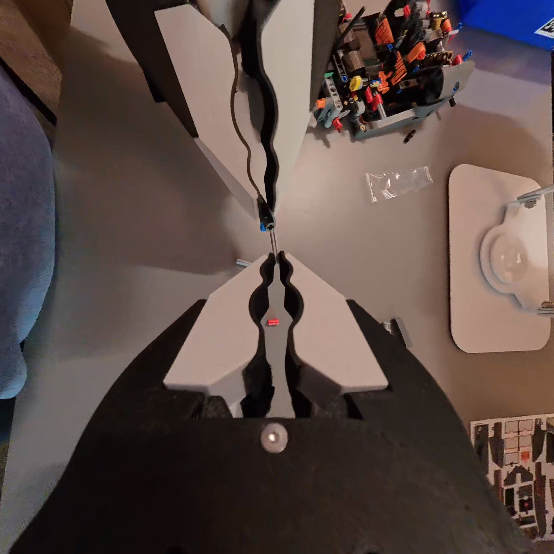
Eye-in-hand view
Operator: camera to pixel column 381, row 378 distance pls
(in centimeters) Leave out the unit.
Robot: 6.6
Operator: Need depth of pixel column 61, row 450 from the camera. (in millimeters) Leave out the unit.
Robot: 168
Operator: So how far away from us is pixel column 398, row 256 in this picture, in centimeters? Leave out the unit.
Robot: 25.6
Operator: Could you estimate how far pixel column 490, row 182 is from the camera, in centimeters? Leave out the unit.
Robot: 29.4
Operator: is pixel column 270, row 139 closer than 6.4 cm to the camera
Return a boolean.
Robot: false
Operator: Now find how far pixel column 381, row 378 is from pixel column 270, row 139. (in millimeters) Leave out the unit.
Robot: 123
